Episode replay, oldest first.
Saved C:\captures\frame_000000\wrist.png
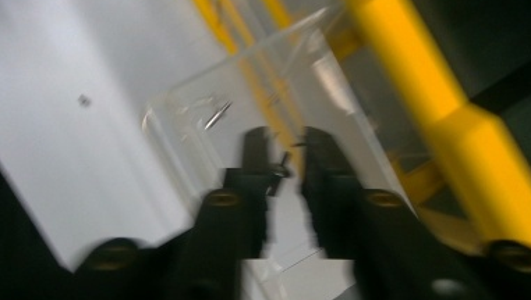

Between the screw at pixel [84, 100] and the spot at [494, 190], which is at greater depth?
the screw at pixel [84, 100]
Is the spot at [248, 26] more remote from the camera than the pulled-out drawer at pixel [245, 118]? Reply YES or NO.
NO
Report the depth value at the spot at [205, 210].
7.1 centimetres
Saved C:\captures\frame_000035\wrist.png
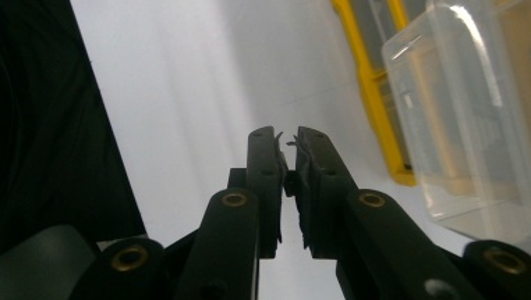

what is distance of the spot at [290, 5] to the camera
39.4 centimetres
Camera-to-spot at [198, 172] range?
38.3 centimetres
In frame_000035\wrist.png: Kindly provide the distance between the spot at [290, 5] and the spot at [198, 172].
25.0 centimetres
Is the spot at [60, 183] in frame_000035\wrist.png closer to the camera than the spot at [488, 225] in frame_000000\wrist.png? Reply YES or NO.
NO
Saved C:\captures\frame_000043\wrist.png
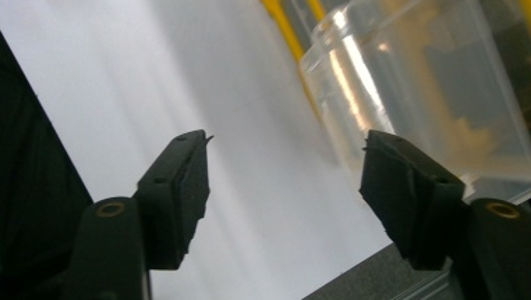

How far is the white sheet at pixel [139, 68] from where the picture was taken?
39.3 centimetres
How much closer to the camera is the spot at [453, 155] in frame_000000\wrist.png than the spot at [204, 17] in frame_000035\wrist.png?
27.2 centimetres
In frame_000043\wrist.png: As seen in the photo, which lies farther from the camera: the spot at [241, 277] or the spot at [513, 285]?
the spot at [241, 277]
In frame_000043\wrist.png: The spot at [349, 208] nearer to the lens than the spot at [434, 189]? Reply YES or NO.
NO
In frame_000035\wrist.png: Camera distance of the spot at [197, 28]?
38.2 centimetres
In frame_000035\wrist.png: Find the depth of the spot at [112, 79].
37.2 centimetres
